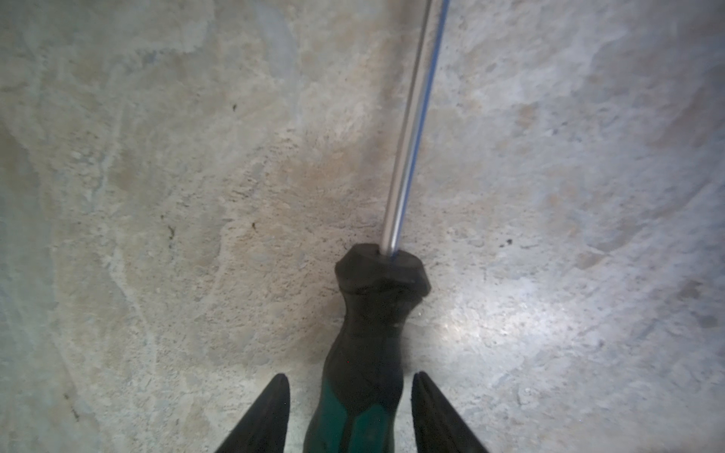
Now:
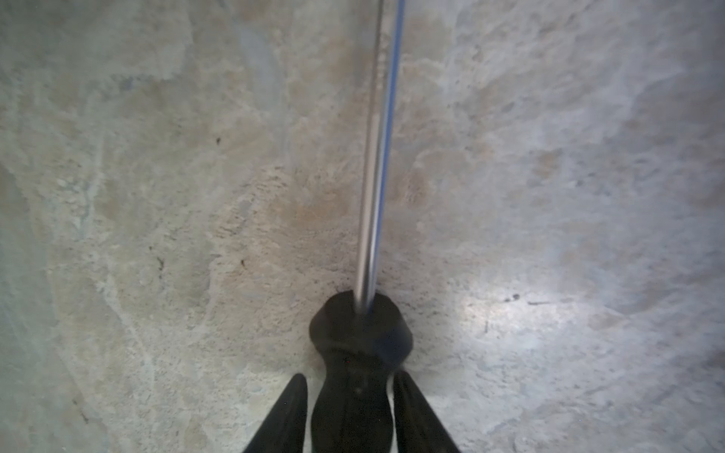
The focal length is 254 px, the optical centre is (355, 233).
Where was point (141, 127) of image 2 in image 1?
[161, 97]
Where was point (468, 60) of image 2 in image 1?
[455, 29]
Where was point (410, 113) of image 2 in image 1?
[408, 76]
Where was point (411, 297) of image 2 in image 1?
[415, 249]
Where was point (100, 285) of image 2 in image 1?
[106, 260]
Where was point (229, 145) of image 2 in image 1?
[244, 111]
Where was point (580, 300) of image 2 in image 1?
[566, 241]
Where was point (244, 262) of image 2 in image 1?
[255, 225]
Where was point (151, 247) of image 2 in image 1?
[162, 216]
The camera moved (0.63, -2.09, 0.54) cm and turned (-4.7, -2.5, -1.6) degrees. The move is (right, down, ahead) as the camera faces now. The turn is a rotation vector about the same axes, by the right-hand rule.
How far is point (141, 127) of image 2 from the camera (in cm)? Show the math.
Match in image 1: (161, 97)
Lens distortion: small, but non-square pixels can throw off triangulation
Estimated depth ~ 8.0 cm
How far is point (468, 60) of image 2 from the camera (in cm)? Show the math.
Match in image 1: (455, 29)
Lens distortion: small, but non-square pixels can throw off triangulation
Estimated depth ~ 6.2 cm
